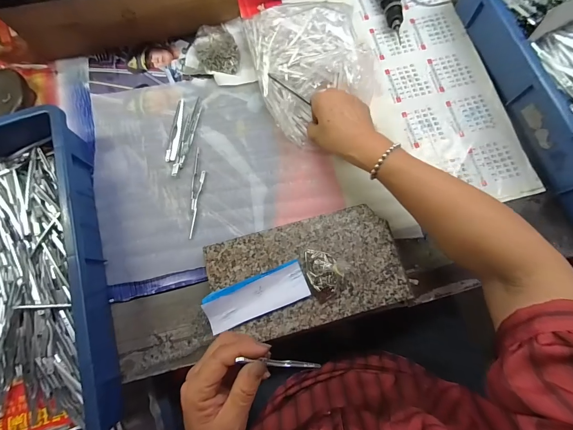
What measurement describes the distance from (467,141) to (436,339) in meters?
0.315

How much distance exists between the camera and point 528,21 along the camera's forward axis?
0.413m

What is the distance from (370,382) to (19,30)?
0.724 m

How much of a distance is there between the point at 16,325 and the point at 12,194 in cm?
18.2

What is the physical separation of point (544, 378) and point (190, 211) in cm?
41.1

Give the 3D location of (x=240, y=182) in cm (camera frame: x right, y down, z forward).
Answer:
(-6.8, -4.9, 43.0)

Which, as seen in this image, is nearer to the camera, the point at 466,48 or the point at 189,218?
the point at 189,218

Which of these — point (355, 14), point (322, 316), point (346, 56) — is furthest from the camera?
point (355, 14)

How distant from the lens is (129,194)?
42.8 centimetres

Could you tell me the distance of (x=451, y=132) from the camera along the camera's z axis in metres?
0.441

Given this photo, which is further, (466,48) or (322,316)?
(466,48)

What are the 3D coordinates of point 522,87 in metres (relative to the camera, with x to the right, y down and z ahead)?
(0.328, -0.177, 0.399)

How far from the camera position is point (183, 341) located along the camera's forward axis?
38.6cm

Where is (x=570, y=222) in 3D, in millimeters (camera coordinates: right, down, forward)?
(384, 11, 390)

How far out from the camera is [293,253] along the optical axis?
375 millimetres

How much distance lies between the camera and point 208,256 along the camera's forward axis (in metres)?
0.378

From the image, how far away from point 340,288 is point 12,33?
24.70 inches

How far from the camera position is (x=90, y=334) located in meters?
0.327

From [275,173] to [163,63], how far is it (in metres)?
0.279

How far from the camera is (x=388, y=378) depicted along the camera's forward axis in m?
0.387

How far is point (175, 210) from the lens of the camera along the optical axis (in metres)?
0.428

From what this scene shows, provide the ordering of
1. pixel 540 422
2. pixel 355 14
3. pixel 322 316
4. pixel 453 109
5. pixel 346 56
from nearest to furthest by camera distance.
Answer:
pixel 540 422
pixel 322 316
pixel 346 56
pixel 453 109
pixel 355 14

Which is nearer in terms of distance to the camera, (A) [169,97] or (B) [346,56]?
(B) [346,56]
